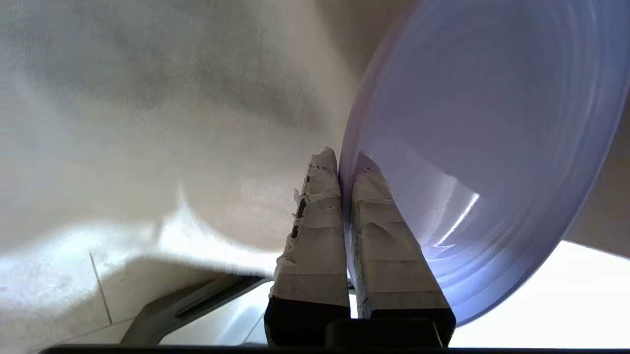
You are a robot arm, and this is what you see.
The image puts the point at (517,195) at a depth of 21.6 cm.
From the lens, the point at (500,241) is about 21.7 cm away.
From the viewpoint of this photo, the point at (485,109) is 18.6 cm away.
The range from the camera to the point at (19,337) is 50.4 cm.
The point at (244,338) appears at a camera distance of 41.2 cm.
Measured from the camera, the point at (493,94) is 18.4 cm away.
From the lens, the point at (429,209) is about 19.3 cm away.
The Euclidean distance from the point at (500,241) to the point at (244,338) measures 33.5 cm.
